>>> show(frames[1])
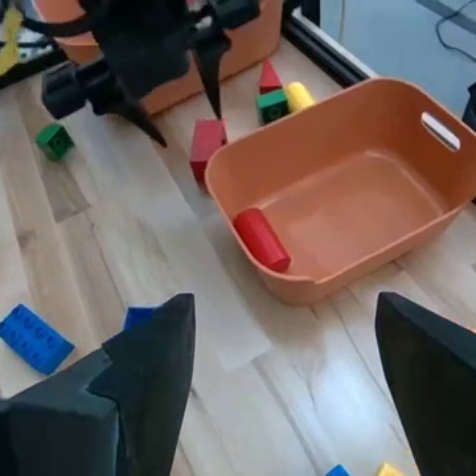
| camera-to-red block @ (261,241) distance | 37.0 centimetres |
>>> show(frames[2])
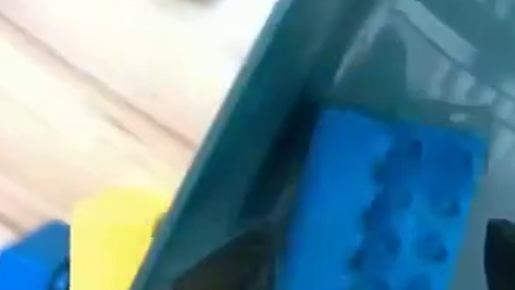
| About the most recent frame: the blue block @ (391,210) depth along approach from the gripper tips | 5.4 centimetres |
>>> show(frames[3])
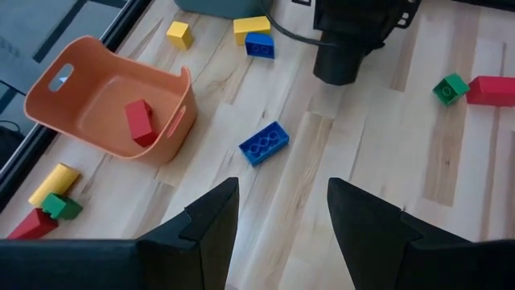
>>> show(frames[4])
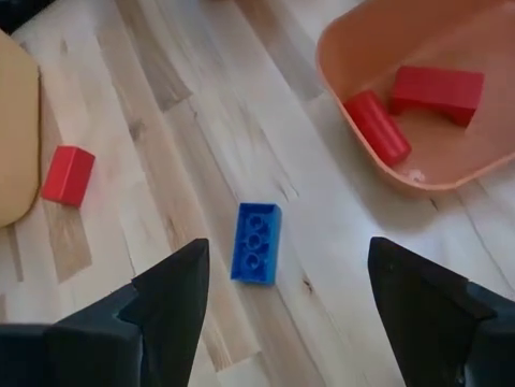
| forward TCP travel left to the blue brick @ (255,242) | 16.4 centimetres |
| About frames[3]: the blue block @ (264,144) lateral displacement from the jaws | left 0.5 centimetres |
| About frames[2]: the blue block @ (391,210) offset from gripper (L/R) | right 1.0 centimetres |
